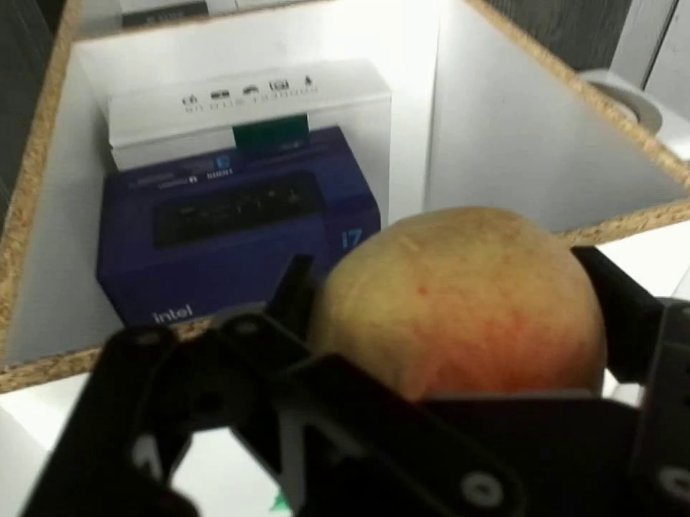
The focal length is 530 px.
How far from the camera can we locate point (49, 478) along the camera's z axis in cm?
7.5

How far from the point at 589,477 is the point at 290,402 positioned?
47 millimetres

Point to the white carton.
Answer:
[208,121]

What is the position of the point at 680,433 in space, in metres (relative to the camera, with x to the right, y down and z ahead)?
(0.048, 0.025, 0.075)

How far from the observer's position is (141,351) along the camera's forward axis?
103mm

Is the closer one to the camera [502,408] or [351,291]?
[502,408]

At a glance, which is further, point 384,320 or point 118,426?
point 384,320

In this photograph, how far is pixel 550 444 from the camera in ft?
0.268

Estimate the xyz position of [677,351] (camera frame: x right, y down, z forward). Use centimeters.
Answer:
(5.9, 1.7, 9.4)

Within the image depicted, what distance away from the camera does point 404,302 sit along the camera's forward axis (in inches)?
4.69

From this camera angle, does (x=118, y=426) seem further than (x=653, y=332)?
No

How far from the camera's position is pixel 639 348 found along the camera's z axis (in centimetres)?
12.6

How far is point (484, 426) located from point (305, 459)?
31 mm

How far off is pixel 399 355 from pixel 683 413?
5.3cm

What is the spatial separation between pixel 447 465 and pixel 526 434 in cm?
2.1

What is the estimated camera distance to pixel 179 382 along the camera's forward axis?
105mm

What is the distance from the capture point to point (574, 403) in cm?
9.1

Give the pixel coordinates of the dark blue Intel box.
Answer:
(228, 262)

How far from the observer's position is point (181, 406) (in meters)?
0.104
